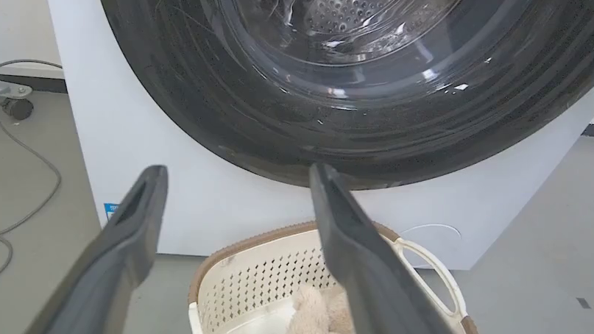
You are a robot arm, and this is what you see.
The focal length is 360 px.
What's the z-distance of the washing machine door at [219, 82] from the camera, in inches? 14.5 inches
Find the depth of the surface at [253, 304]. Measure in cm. 55.1 centimeters
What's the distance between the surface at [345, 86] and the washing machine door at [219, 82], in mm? 158 millimeters
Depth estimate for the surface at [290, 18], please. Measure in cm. 40.6 centimeters
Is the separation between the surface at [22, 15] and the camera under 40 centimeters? no
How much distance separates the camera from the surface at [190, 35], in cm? 33.3 centimeters
